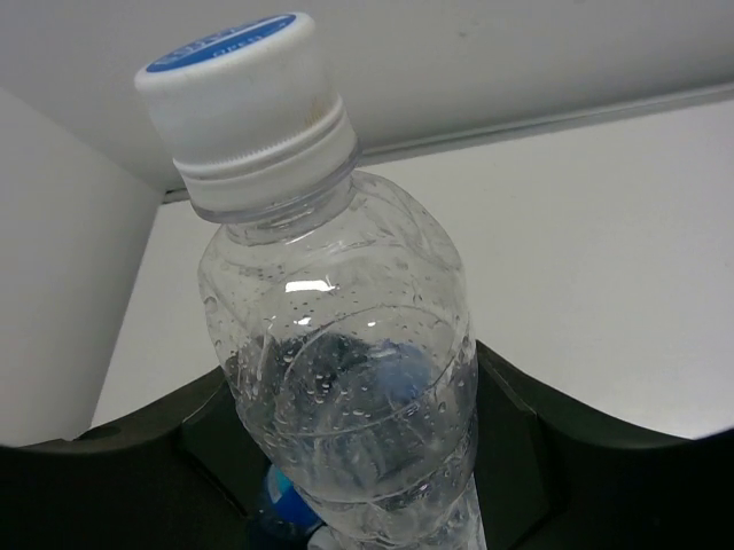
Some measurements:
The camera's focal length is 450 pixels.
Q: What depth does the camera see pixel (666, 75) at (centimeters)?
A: From where the picture was taken, pixel (666, 75) is about 56.9 cm away.
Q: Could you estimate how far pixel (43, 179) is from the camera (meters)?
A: Pixel (43, 179) lies at roughly 0.826 m from the camera.
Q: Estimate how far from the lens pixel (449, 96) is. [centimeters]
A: Pixel (449, 96) lies at roughly 64.5 cm from the camera.
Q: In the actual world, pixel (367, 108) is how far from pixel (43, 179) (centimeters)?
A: Measured point to point, pixel (367, 108) and pixel (43, 179) are 62.4 cm apart.
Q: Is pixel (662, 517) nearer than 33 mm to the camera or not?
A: No
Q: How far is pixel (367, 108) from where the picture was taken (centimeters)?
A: In camera coordinates, pixel (367, 108) has a depth of 68.6 cm.
